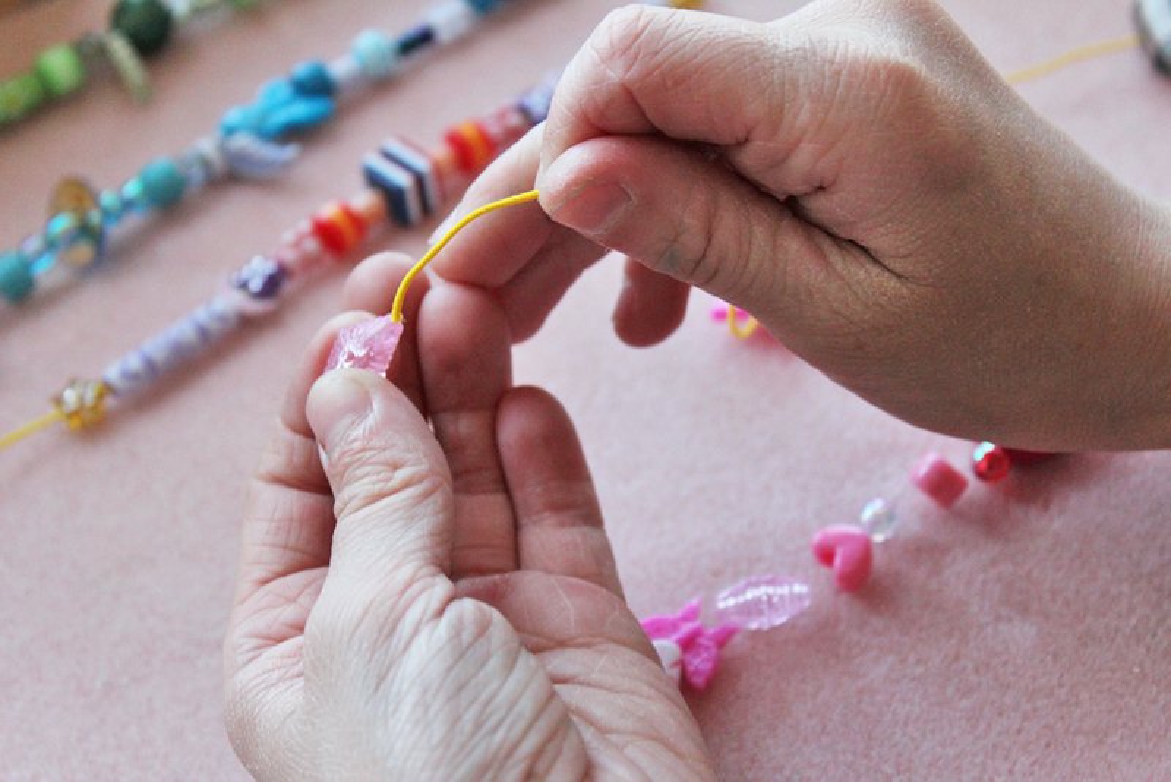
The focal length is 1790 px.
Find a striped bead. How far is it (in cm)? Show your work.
Position in the image: (171, 347)
Edge pixels: (107, 387), (233, 308)
Size in pixels = sqrt((233 - 107)^2 + (387 - 308)^2) = 149 px
Physical size: about 3.0 cm
Depth = focal length * physical size / size in pixels = 1790 * 3.0 / 149 = 36.0 cm
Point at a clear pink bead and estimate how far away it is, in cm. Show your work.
Position in the image: (763, 602)
Edge pixels: (716, 609), (811, 595)
Size in pixels = sqrt((811 - 716)^2 + (609 - 595)^2) = 96 px
Physical size: about 1.7 cm
Depth = focal length * physical size / size in pixels = 1790 * 1.7 / 96 = 31.7 cm
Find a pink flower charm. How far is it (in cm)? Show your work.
Position in the image: (688, 645)
Edge pixels: (649, 617), (717, 667)
Size in pixels = sqrt((717 - 649)^2 + (667 - 617)^2) = 84 px
Physical size: about 1.5 cm
Depth = focal length * physical size / size in pixels = 1790 * 1.5 / 84 = 32.0 cm
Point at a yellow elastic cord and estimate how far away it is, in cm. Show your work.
Position in the image: (444, 243)
Edge pixels: (391, 308), (536, 191)
Size in pixels = sqrt((536 - 391)^2 + (308 - 191)^2) = 186 px
Physical size: about 3.0 cm
Depth = focal length * physical size / size in pixels = 1790 * 3.0 / 186 = 28.9 cm
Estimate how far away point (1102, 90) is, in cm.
39.5
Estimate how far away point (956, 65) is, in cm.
27.3
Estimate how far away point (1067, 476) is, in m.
0.332
